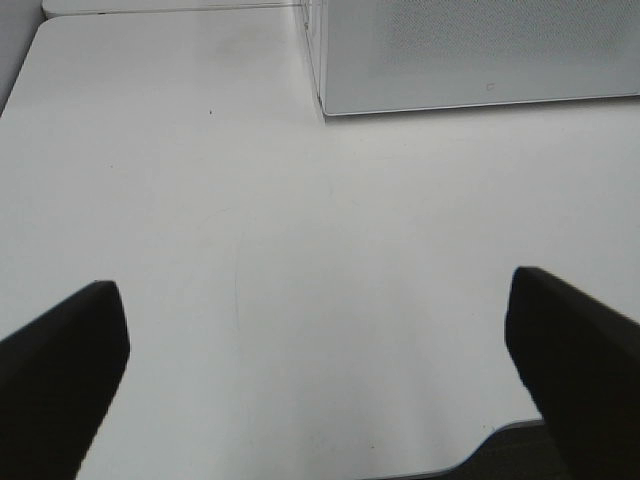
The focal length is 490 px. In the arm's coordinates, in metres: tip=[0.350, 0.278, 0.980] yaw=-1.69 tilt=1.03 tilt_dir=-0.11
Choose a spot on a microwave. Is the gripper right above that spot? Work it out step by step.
Microwave: pixel (385, 55)
Where the gripper would land: below the image
Error right in the image ≈ 0.068 m
Error up in the image ≈ 0.368 m
Image right, in the arm's axes = (cos(yaw), sin(yaw)) = (cos(-1.69), sin(-1.69)) = (-0.119, -0.993)
Image up, in the arm's axes = (-sin(yaw), cos(yaw)) = (0.993, -0.119)
Move = error right * image right + error up * image up = 0.068 * (-0.119, -0.993) + 0.368 * (0.993, -0.119) = (0.357, -0.111) m
New position = tip + move = (0.350, 0.278) + (0.357, -0.111) = (0.707, 0.167) m
Distance to move = sqrt(0.357^2 + (-0.111)^2) = 0.374 m
Lined up (within 0.02 m)? 0.374 >= 0.02, so no
